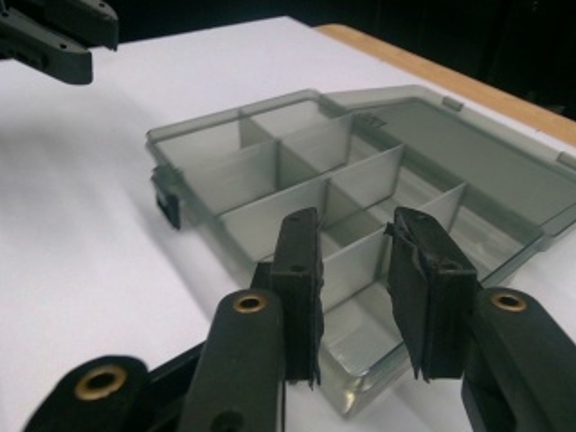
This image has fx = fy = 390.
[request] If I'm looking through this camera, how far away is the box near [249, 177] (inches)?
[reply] The camera is 9.9 in from the box near [249, 177].
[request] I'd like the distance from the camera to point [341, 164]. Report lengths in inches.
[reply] I'd estimate 11.5 in.
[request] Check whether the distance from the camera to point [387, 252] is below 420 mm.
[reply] yes
